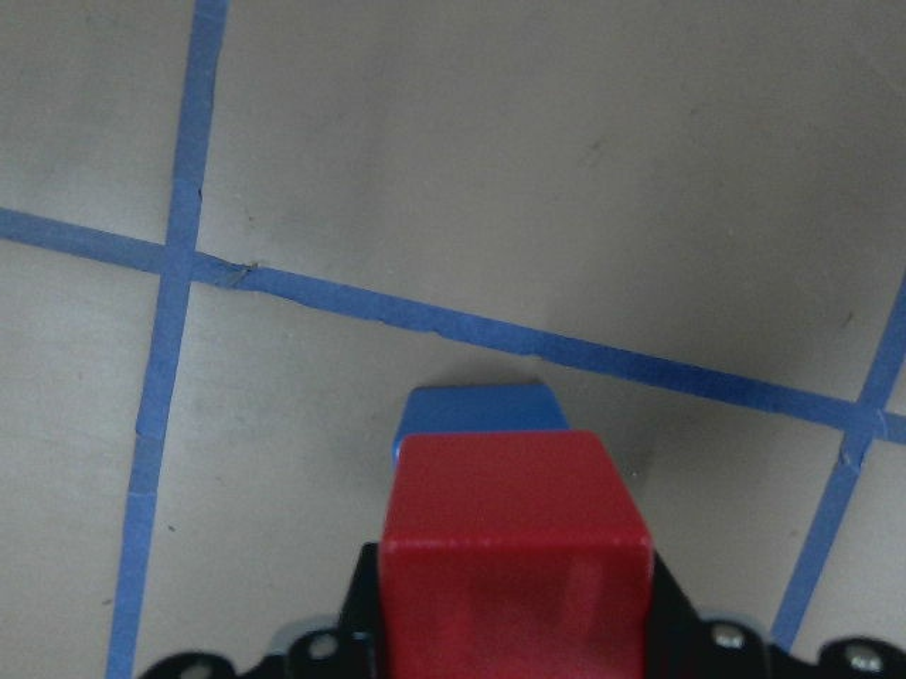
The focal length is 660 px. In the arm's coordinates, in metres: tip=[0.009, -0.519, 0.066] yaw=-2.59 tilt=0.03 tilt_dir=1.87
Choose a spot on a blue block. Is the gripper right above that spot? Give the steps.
Blue block: at (496, 406)
Spot straight below the gripper: (504, 576)
Gap right in the image ~ 0.001 m
Gap up in the image ~ 0.031 m
Image right, in the arm's axes = (cos(yaw), sin(yaw)) = (cos(-2.59), sin(-2.59)) = (-0.852, -0.524)
Image up, in the arm's axes = (-sin(yaw), cos(yaw)) = (0.524, -0.852)
Move = gap right * image right + gap up * image up = 0.001 * (-0.852, -0.524) + 0.031 * (0.524, -0.852) = (0.015, -0.027) m
Target = tip + move = (0.009, -0.519) + (0.015, -0.027) = (0.024, -0.546) m
Length of the move = sqrt(0.015**2 + (-0.027)**2) = 0.031 m
Lined up (within 0.02 m)? 0.031 >= 0.02, so no
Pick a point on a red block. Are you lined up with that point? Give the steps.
Red block: at (517, 555)
Spot straight below the gripper: (504, 576)
Gap right in the image ~ 0.001 m
Gap up in the image ~ 0.023 m
Image right, in the arm's axes = (cos(yaw), sin(yaw)) = (cos(-2.59), sin(-2.59)) = (-0.852, -0.524)
Image up, in the arm's axes = (-sin(yaw), cos(yaw)) = (0.524, -0.852)
Move = gap right * image right + gap up * image up = 0.001 * (-0.852, -0.524) + 0.023 * (0.524, -0.852) = (0.011, -0.020) m
Target = tip + move = (0.009, -0.519) + (0.011, -0.020) = (0.020, -0.539) m
Length of the move = sqrt(0.011**2 + (-0.020)**2) = 0.023 m
Lined up (within 0.02 m)? 0.023 >= 0.02, so no
